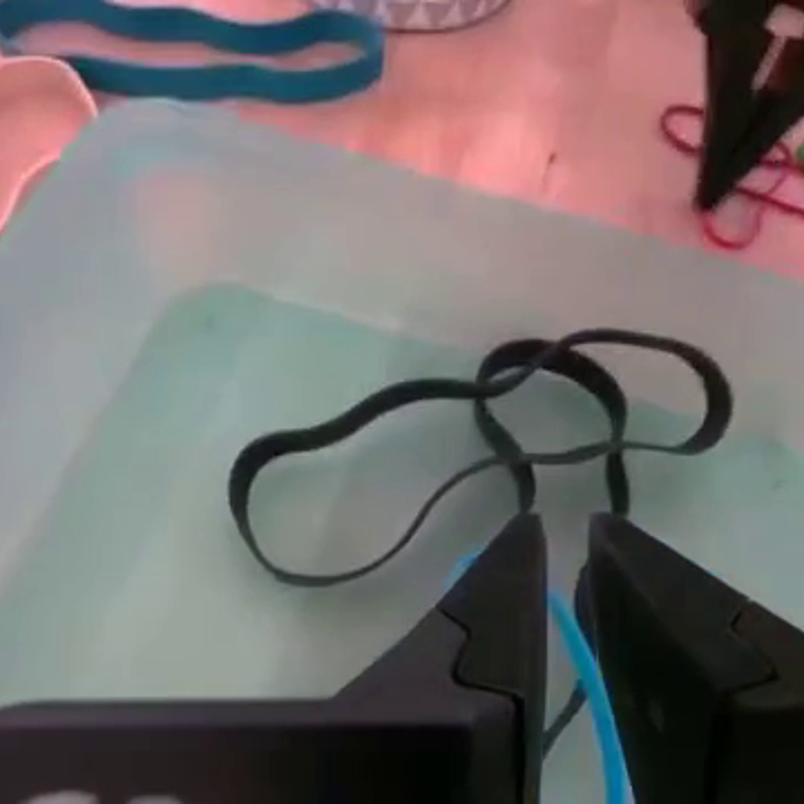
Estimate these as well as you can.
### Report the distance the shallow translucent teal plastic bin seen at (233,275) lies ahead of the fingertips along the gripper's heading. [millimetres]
154

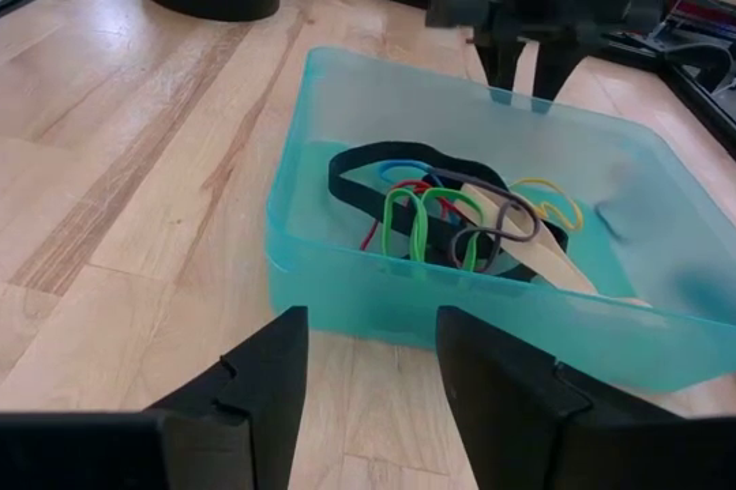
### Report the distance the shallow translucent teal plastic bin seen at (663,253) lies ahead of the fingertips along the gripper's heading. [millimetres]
168

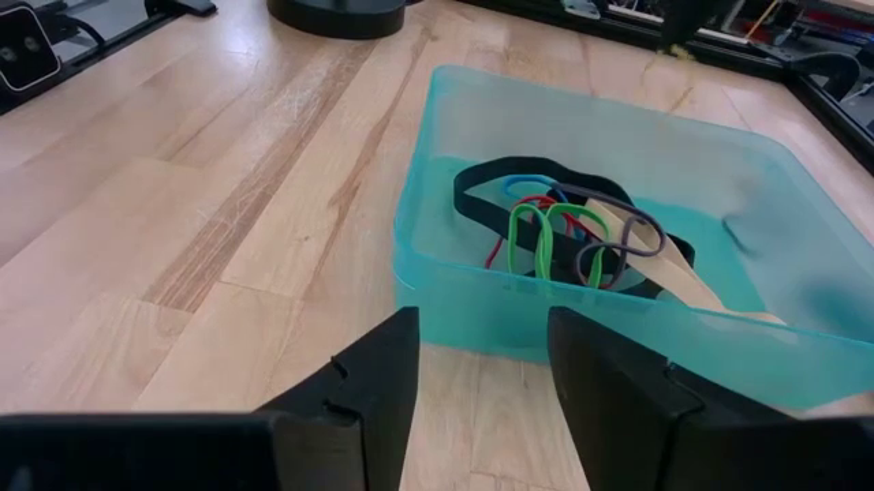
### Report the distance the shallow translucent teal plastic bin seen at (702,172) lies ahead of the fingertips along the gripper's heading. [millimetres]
236

